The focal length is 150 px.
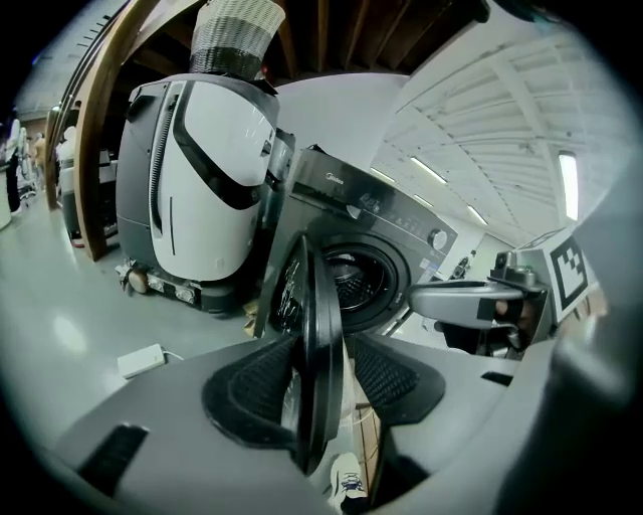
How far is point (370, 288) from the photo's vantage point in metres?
0.652

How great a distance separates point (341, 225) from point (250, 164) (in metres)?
0.455

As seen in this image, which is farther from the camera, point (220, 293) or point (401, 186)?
point (401, 186)

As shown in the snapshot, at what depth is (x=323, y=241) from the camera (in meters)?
0.444

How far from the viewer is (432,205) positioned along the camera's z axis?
5.522m

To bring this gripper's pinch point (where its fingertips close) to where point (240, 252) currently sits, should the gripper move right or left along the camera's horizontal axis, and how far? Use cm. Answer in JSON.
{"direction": "left", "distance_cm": 42.7}

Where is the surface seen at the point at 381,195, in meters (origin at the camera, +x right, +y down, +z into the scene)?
(0.161, -0.174, 0.379)

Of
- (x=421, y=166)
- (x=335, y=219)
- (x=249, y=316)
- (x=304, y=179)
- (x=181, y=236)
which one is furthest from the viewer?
(x=421, y=166)

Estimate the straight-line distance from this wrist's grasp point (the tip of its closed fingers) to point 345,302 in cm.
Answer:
59.9

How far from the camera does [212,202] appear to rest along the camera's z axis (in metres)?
0.460

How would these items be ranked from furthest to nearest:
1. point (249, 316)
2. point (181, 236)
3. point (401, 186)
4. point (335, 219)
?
1. point (401, 186)
2. point (249, 316)
3. point (181, 236)
4. point (335, 219)

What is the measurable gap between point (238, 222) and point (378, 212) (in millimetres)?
552

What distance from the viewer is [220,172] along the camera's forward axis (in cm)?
43.0

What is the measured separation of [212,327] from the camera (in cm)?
65.0

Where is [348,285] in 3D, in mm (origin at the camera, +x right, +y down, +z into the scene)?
(122, 119, 690)

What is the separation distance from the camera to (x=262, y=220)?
3.979 feet

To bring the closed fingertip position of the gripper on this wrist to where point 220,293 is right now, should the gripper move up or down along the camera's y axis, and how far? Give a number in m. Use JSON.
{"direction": "down", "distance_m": 0.111}

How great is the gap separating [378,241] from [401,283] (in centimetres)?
20.9

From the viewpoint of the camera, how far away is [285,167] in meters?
1.211

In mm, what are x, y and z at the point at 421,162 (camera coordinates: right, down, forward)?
(2348, -2290, 2842)

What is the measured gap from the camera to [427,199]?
5461mm

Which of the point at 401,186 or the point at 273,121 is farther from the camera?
the point at 401,186

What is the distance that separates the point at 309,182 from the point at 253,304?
2.652ft

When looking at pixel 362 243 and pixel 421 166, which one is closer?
pixel 362 243

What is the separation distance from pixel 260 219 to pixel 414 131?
3.366m

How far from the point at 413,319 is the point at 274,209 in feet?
7.976

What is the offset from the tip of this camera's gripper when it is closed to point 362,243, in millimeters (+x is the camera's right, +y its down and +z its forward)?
(114, -100, 336)
